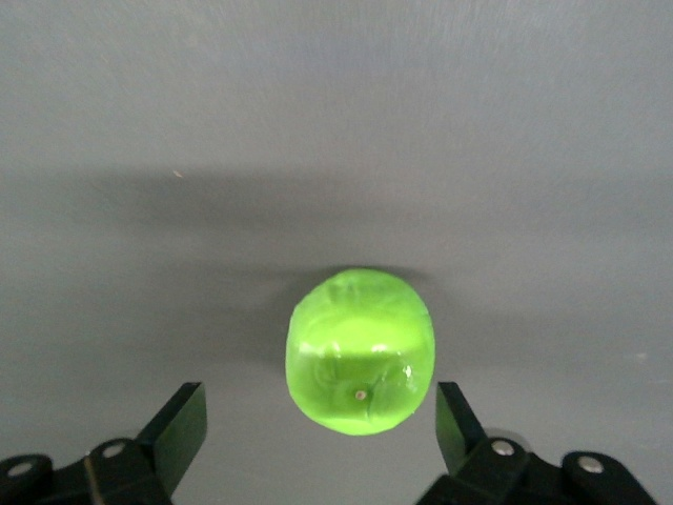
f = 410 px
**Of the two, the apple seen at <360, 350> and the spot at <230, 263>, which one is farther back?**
spot at <230, 263>

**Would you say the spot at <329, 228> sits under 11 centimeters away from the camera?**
No.

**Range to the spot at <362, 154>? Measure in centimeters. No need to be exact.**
21

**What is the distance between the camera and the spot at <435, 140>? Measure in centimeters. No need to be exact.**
21

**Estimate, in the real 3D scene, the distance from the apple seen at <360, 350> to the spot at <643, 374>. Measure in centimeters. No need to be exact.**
20

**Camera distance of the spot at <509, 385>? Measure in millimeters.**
260

